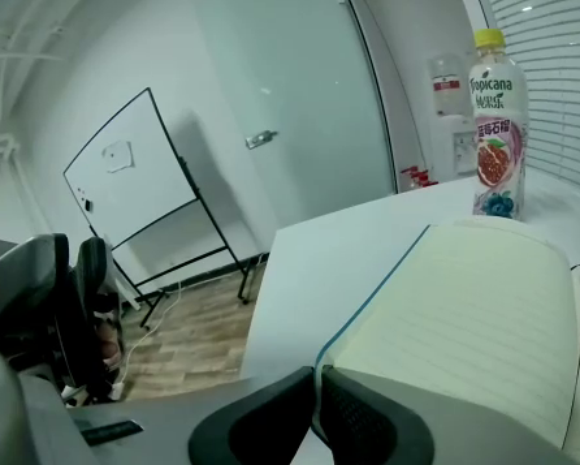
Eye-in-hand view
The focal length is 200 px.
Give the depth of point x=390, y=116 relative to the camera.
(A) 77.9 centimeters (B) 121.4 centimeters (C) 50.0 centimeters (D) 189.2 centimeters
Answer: B
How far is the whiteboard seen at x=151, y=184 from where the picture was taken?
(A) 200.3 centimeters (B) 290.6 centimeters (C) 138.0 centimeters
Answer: C
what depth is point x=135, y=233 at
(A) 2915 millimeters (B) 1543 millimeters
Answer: B
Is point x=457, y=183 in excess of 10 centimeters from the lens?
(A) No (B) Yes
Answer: B
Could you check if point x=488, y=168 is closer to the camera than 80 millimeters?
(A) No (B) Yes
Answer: A
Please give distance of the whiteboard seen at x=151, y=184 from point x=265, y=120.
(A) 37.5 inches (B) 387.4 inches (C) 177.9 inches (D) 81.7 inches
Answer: A
